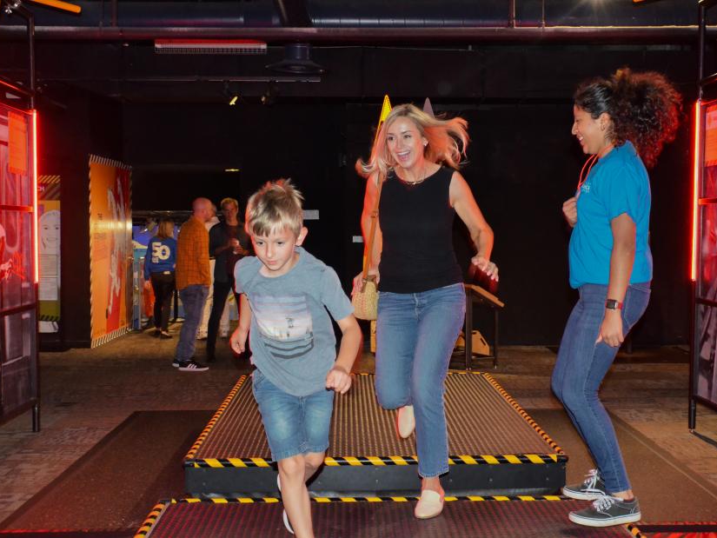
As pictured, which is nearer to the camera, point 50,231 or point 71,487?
point 71,487

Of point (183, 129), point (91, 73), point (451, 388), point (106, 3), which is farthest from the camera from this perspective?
point (183, 129)

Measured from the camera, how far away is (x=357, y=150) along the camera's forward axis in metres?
11.8

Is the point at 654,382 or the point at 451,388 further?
the point at 654,382

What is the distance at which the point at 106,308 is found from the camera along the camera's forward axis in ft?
39.3

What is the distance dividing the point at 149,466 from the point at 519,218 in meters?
7.44

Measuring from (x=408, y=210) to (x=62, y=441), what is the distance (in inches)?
156

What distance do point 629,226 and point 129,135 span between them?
35.7 ft

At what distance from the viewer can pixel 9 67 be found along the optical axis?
1062 centimetres

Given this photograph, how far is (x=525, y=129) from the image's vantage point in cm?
1149

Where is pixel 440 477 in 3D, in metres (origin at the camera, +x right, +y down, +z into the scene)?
(0.47, 1.21, 4.52)

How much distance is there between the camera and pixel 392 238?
3.82 metres

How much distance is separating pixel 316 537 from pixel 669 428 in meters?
3.89

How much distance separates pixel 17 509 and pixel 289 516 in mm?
2226

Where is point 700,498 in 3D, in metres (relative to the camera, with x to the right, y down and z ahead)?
(2.08, 1.39, 4.68)

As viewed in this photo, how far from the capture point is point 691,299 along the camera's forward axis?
21.0 ft

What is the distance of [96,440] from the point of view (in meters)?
6.32

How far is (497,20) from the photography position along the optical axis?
7.86m

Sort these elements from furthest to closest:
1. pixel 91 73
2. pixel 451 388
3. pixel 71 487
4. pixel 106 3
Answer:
1. pixel 91 73
2. pixel 106 3
3. pixel 451 388
4. pixel 71 487

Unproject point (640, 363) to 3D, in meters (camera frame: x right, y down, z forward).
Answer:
(3.57, 1.20, 9.78)

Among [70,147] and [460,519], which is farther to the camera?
[70,147]

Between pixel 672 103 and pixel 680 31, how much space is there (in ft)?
14.7

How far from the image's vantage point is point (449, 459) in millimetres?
4429
